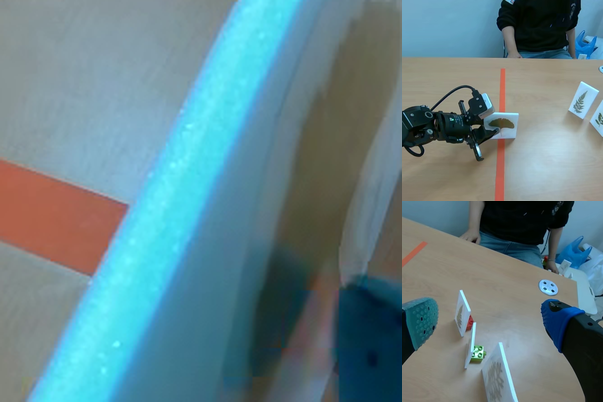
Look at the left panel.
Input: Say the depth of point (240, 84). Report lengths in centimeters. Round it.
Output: 8 cm
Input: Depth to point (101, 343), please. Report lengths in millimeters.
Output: 71 mm
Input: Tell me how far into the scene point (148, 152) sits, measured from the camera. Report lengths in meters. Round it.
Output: 0.19 m
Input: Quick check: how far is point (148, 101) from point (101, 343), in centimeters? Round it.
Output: 13 cm
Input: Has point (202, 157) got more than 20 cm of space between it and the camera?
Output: no
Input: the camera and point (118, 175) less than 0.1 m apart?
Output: no
